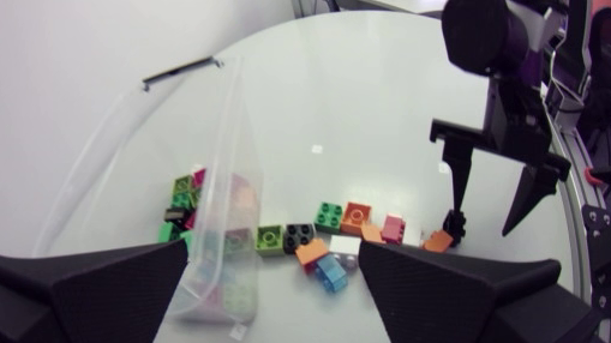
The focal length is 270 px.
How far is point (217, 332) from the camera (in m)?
0.269
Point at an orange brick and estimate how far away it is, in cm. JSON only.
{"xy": [311, 251], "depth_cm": 27.8}
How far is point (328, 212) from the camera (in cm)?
31.7
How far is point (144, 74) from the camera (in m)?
0.622
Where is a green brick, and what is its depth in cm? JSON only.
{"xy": [329, 210], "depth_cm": 32.0}
